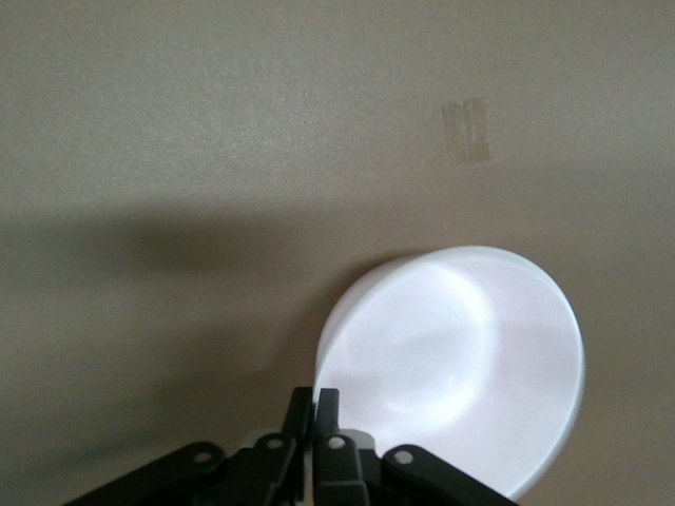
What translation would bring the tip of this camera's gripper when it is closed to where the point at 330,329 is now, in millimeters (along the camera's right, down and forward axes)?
(6, -32, 9)

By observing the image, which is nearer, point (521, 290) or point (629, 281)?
point (521, 290)

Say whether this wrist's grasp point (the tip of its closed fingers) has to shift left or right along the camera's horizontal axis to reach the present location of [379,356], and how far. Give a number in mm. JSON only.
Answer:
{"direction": "right", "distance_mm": 28}

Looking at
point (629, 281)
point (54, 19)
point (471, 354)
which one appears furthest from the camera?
point (629, 281)

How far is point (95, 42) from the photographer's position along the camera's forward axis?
14.3cm

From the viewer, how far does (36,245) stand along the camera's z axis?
149 mm

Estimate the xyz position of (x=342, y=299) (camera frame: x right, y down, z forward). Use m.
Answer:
(0.001, 0.019, 0.183)

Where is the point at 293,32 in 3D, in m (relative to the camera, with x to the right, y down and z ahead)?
(-0.019, -0.089, 0.160)

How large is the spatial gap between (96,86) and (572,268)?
0.759 ft

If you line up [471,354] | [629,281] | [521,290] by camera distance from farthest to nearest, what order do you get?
[629,281] → [471,354] → [521,290]

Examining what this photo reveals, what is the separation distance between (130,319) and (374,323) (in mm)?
104

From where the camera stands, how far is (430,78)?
17.7cm

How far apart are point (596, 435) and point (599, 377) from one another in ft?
0.122

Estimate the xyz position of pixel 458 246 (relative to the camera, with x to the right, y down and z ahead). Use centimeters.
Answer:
(5.6, -0.5, 19.4)

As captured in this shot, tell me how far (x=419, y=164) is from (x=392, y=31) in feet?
0.185

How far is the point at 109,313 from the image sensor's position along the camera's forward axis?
0.523 ft

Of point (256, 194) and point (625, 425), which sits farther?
point (625, 425)

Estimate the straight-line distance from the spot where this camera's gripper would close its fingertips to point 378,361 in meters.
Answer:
0.043

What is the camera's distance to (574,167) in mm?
204

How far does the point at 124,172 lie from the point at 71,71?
1.49 inches

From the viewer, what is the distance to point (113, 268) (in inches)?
6.20

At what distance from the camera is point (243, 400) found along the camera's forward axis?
18.1 centimetres

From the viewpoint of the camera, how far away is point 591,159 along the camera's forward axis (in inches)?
8.12

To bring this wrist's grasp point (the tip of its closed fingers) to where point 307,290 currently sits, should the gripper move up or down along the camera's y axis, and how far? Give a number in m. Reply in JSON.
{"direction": "up", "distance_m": 0.048}

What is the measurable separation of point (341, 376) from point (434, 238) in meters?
0.078

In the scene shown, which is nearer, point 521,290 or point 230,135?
point 230,135

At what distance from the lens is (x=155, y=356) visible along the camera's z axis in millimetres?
168
